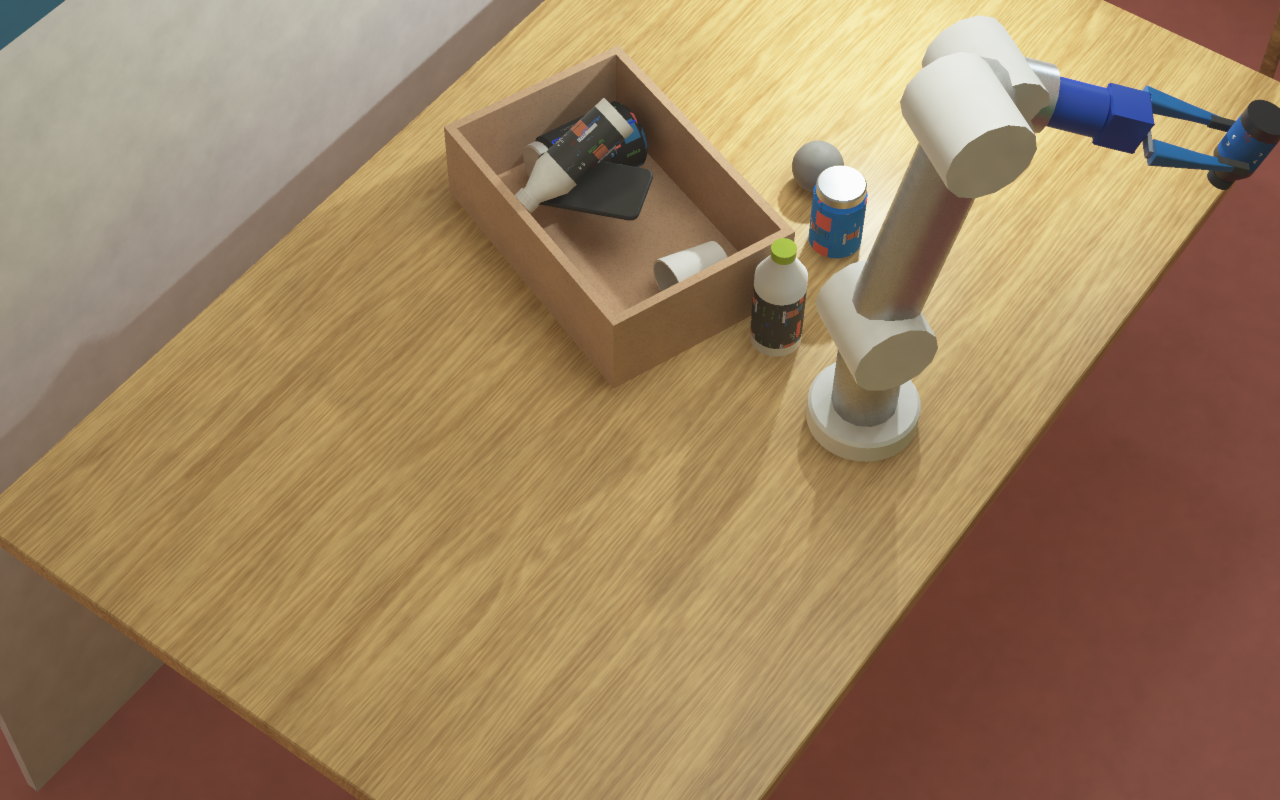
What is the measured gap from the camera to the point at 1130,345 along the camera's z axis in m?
3.677

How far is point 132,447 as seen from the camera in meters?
2.501

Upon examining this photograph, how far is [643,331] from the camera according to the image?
2.509 metres

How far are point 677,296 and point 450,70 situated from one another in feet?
2.607

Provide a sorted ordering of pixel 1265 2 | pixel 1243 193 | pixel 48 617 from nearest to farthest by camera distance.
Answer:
1. pixel 48 617
2. pixel 1243 193
3. pixel 1265 2

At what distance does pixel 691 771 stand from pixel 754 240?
2.304 feet

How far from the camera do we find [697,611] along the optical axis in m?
2.375

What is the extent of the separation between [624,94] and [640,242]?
8.24 inches

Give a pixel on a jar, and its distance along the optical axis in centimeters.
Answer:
(838, 212), 261.2 centimeters

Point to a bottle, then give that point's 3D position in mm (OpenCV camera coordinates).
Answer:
(779, 301), at (163, -115, 2507)

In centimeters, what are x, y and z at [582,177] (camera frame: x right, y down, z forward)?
(-7.0, -27.0, 259.8)

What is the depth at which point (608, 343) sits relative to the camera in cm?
250.4

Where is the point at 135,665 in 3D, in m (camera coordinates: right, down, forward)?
(-0.757, 0.399, 3.214)

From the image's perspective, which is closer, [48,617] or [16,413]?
[16,413]

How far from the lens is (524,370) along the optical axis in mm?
2575

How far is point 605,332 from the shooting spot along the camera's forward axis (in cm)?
249.6

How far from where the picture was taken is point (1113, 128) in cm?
233.6

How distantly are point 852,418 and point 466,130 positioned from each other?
0.611 metres

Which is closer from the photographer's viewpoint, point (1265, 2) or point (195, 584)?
point (195, 584)
